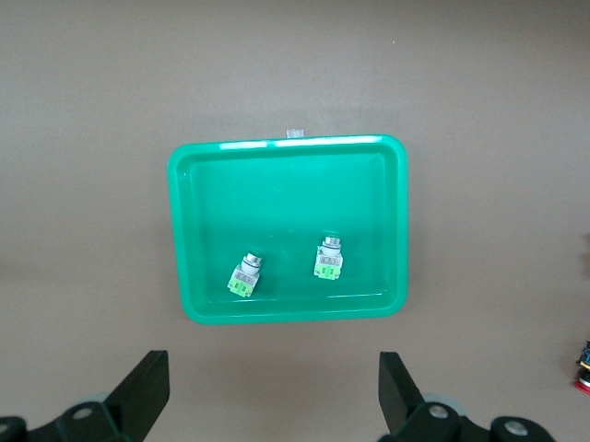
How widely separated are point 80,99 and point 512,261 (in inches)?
26.91

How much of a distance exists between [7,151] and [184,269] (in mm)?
311

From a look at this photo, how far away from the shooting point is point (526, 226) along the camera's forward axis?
0.538m

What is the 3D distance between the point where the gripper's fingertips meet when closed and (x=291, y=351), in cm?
42.9

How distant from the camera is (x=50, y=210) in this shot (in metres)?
0.531

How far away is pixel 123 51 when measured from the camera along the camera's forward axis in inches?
19.46

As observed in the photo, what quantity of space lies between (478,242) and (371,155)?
8.42 inches

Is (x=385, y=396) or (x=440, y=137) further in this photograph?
(x=440, y=137)

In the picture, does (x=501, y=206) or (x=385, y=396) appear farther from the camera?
(x=501, y=206)

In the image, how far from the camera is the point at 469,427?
0.103 metres

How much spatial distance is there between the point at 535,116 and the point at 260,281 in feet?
1.541

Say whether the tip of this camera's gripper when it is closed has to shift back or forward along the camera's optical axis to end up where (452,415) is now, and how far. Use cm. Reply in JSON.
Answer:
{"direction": "back", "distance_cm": 6.2}

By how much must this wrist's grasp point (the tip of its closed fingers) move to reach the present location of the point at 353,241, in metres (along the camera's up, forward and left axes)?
(0.037, 0.377, -0.094)

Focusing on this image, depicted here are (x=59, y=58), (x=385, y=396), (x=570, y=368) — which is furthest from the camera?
(x=570, y=368)

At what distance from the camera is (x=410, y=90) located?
0.505 m

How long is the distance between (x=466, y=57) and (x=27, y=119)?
24.90 inches

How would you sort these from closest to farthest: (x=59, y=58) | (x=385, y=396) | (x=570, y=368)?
1. (x=385, y=396)
2. (x=59, y=58)
3. (x=570, y=368)

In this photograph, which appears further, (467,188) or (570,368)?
(570,368)

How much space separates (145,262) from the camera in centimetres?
54.5

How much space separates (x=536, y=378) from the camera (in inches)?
22.83

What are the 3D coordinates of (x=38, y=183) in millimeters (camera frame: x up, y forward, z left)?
(61, 524, 385)

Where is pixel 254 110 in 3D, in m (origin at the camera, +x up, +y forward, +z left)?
(0.164, 0.508, 0.061)

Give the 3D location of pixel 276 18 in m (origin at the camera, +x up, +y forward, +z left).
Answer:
(0.284, 0.488, 0.030)

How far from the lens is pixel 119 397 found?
11.5cm

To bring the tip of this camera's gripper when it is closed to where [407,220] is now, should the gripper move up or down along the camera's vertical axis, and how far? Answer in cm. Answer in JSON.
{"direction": "up", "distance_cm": 6.9}

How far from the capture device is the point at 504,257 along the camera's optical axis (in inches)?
21.48
